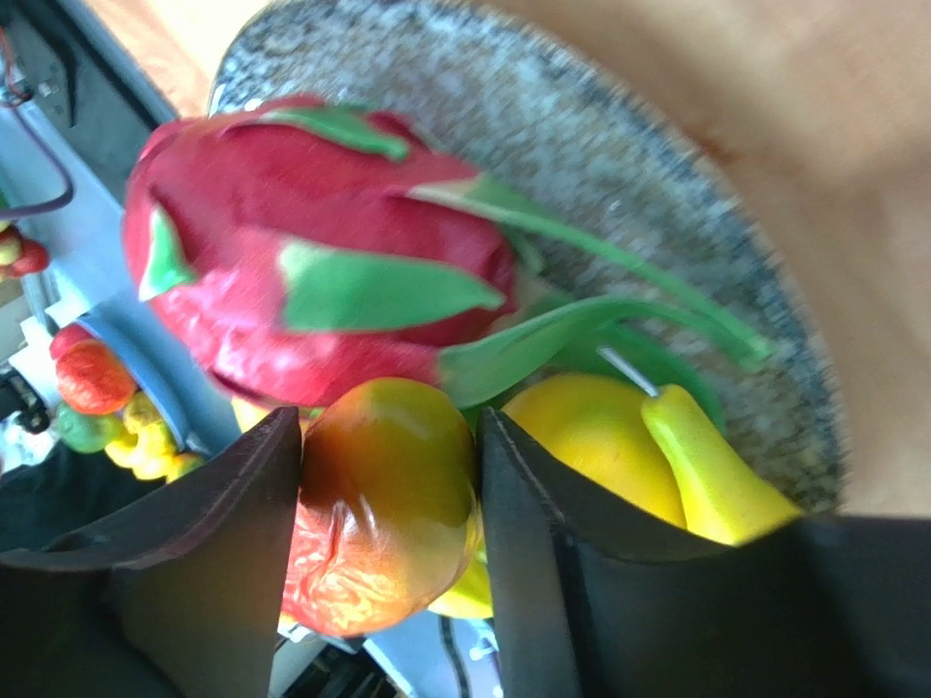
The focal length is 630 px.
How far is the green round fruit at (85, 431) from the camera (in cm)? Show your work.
Physical size ≈ 7.0 cm
Edges: (55, 424), (116, 438)
Apparent size = √((116 - 55)² + (438 - 424)²) = 63 px
Distance = focal length · physical size / apparent size = 630 · 7.0 / 63 = 70.0 cm
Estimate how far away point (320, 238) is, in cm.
14.5
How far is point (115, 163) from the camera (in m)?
0.415
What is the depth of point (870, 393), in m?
0.156
